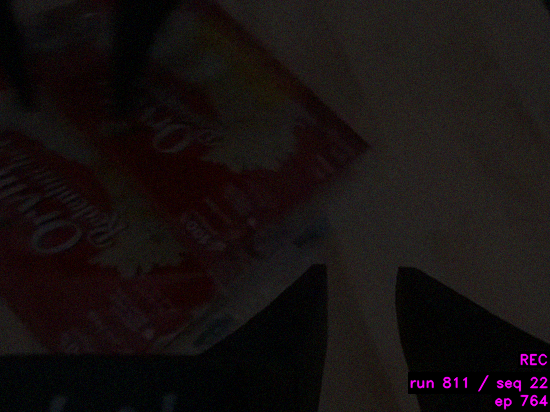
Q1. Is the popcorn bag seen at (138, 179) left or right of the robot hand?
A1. Left.

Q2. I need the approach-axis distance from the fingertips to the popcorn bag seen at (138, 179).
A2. Roughly 0.061 m.

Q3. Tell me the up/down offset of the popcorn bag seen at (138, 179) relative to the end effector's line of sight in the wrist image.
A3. 0.016 m up.

